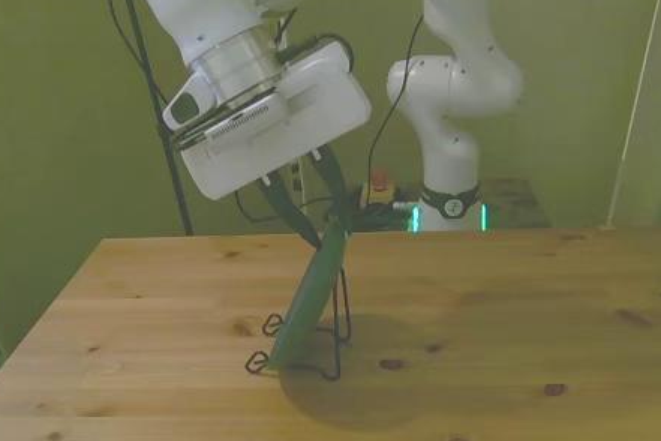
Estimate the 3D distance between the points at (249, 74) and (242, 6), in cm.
6.3
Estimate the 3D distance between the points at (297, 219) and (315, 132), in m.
0.100
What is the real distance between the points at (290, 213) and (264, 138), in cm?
8.4
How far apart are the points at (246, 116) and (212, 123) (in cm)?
3.5
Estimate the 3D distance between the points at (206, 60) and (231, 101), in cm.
4.3
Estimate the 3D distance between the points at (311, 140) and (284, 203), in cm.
7.8
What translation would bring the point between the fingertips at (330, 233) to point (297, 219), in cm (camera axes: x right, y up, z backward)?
-3.5, 1.4, 1.2
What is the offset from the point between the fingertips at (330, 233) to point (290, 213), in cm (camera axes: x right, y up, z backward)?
-4.3, 2.0, 1.6
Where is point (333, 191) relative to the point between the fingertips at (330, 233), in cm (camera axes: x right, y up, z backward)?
0.5, 4.1, 3.3
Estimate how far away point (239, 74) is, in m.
0.539
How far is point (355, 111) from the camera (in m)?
0.564
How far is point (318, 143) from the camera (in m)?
0.590
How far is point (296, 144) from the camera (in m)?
0.585
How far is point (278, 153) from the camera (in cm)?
59.2
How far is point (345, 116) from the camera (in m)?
0.567
